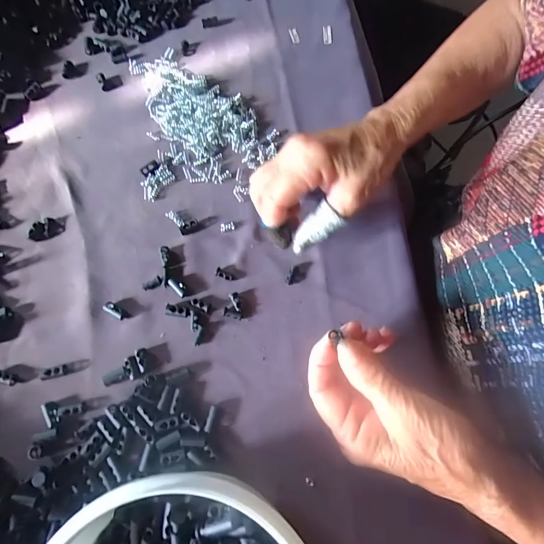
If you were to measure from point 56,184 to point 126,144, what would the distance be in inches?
2.93

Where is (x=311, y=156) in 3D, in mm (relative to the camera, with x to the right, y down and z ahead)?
(26, -77, 230)

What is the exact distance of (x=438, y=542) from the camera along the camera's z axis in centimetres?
24.7

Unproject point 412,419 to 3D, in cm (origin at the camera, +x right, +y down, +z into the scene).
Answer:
(8.1, 8.5, 20.0)

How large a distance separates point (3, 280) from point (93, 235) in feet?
0.27

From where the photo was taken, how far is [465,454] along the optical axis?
0.634 ft

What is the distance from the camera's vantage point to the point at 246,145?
0.33 m

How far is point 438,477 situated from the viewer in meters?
0.20

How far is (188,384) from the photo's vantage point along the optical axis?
27.2 centimetres

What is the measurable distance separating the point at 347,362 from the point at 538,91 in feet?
0.73

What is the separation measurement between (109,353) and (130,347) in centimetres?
1.7

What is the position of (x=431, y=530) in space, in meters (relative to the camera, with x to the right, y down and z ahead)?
(0.115, 0.186, 0.250)

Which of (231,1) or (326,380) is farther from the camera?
(231,1)

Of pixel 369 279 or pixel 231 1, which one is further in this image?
pixel 231 1

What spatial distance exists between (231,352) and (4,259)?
21.6cm

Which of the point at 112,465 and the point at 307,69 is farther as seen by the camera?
the point at 307,69

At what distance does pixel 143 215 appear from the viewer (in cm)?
31.7

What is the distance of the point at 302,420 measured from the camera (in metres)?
0.27

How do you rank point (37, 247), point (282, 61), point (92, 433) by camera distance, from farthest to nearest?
1. point (282, 61)
2. point (37, 247)
3. point (92, 433)

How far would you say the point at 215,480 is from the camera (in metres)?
0.19

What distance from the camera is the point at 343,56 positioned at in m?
0.38

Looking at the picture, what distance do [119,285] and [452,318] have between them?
279 millimetres

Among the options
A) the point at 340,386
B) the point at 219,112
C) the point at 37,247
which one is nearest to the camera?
the point at 340,386
